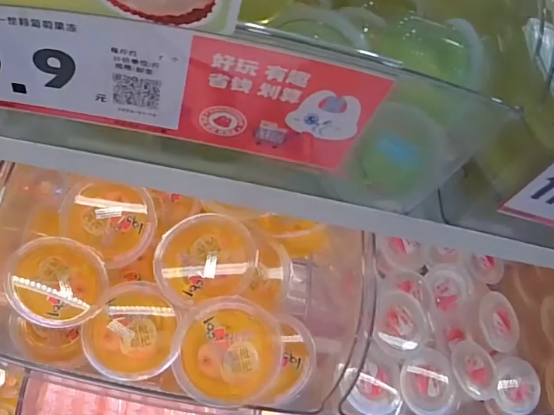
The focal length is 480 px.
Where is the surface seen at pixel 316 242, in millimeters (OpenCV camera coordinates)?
(32, 28, 383)

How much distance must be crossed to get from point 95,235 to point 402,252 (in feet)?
0.985

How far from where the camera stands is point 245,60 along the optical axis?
15.4cm

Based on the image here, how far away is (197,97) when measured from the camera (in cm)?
17.1

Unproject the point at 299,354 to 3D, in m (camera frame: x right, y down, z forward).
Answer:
(0.021, 0.106, 0.341)

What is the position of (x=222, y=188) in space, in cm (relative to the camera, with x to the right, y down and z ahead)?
(-2.7, -0.9, 23.7)

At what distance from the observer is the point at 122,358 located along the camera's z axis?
295 mm

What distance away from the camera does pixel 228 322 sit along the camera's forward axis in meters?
0.311

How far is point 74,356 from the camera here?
309 mm

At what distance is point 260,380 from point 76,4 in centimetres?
25.6

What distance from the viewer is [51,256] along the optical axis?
1.022 feet

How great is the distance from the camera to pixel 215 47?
0.490ft

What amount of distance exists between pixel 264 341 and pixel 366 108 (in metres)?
0.193

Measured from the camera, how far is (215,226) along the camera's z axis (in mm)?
349

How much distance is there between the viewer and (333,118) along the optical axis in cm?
18.0
